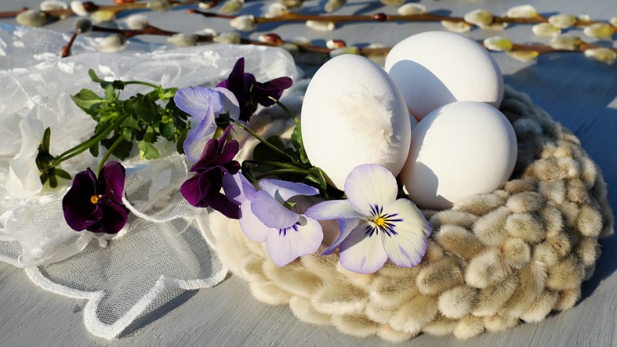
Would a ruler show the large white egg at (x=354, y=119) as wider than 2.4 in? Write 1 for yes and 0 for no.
0
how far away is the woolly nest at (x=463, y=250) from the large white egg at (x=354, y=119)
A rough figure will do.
Straight-line distance, the large white egg at (x=354, y=119) to the woolly nest at (x=463, y=250): 3 in.
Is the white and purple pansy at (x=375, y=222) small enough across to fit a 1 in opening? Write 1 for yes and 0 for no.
0
